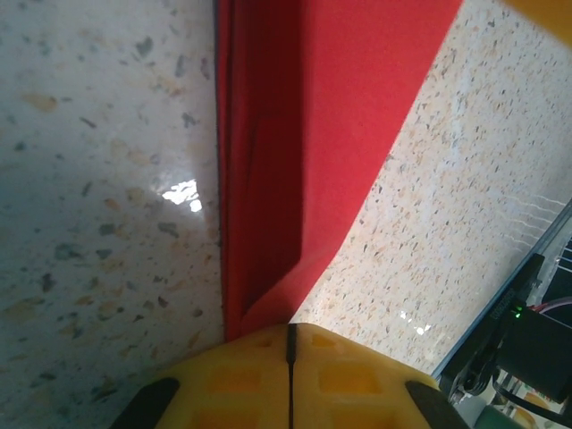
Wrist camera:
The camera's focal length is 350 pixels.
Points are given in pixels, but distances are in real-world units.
Measured point to point, pixel (246,248) and pixel (368,373) are 1.3 inches apart.
The camera sees pixel (442,268) at a depth of 6.7 inches.
Between pixel (86,178) and pixel (567,145), the one that comes first in depth is pixel (86,178).
Between pixel (139,40) and pixel (368,373), the one that lies farther from the camera is pixel (368,373).
